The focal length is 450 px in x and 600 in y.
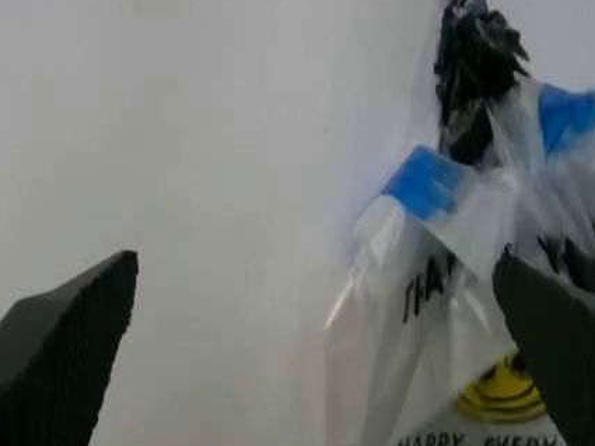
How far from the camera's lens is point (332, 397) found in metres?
0.420

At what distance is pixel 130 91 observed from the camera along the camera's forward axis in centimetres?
38.8

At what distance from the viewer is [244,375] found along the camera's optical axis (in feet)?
1.370

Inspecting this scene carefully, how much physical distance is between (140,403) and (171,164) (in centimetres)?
16.5

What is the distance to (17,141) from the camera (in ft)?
1.213

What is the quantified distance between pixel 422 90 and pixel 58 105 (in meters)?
0.324

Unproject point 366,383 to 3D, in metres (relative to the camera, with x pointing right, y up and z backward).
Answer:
(0.064, -0.113, -0.419)

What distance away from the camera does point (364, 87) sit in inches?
16.95

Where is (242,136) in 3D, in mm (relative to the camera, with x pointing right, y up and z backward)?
(-49, 58, -409)

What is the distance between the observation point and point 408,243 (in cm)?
42.2

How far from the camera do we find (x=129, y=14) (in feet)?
1.263

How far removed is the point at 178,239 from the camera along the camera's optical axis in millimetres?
401

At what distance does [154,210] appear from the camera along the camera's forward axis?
396 millimetres

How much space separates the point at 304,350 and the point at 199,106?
0.633 ft

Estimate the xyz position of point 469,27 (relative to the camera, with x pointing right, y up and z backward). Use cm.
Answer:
(15.4, 13.1, -42.3)

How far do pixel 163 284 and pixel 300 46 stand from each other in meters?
0.202

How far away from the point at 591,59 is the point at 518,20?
3.43 inches
